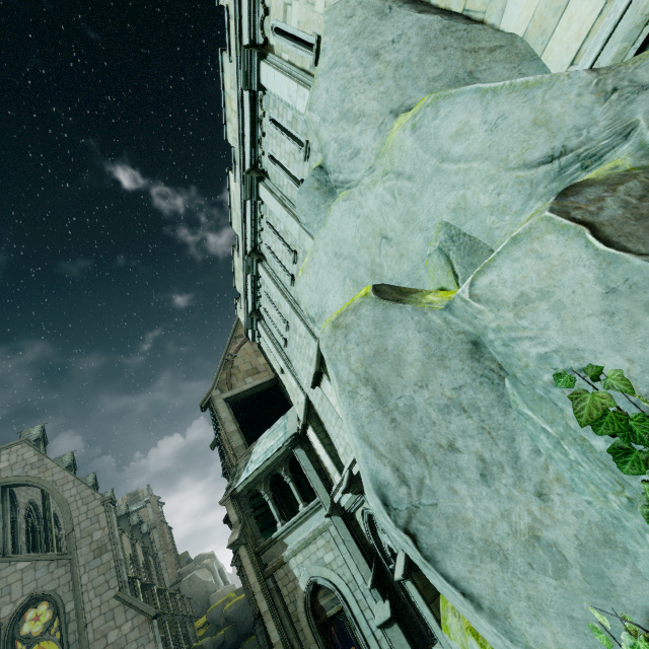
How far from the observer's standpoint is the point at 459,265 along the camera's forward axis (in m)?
2.92

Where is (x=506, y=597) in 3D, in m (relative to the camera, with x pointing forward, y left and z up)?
(2.16, -1.21, -1.82)

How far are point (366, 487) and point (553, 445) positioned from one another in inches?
57.4

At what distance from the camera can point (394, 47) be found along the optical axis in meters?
4.17

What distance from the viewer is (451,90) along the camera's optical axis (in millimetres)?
3166

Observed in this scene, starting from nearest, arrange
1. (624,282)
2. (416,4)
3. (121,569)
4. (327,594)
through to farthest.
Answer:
1. (624,282)
2. (416,4)
3. (327,594)
4. (121,569)

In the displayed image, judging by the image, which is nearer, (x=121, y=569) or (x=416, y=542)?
(x=416, y=542)

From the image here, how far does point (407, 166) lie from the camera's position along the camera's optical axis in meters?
3.59

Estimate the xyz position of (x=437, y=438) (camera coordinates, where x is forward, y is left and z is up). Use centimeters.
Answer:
(253, -88, -89)

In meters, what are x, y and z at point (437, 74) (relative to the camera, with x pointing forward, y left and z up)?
(3.84, -1.34, 2.96)

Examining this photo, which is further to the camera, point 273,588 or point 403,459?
point 273,588

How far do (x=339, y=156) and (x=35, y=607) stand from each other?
79.3 feet

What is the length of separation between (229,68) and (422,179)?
978cm

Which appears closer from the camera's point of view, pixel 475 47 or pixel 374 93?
pixel 475 47

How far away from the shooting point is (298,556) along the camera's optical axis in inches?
505

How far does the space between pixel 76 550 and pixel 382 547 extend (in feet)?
54.9

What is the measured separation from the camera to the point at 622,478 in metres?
1.85

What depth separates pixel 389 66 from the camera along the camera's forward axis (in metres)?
4.19

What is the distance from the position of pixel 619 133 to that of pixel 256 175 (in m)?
9.71

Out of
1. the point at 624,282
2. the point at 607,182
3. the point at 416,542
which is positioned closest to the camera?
the point at 624,282

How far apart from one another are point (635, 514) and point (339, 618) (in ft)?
45.1

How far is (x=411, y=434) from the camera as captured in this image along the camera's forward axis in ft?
8.61

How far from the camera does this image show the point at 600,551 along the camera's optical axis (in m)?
1.91
